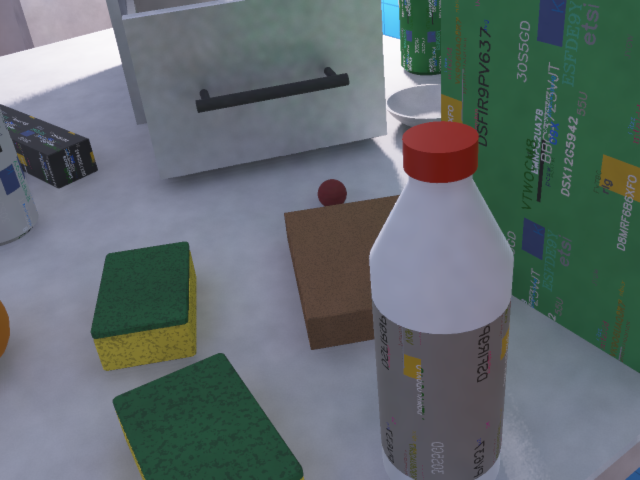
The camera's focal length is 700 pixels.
range the ball @ (332,192) to the bottle @ (441,314) (m) = 0.320
distance the surface at (117,442) to the sponge @ (146,307) (m) = 0.090
the bottle @ (441,314) depth estimate (m) = 0.288
nearer item, the surface at (611,423) vs the ball @ (332,192) = surface at (611,423)
camera range to the box @ (49,149) (m) = 0.690
the sponge @ (146,307) depth from viewpoint (m) = 0.460
the surface at (117,442) depth value (m) = 0.409
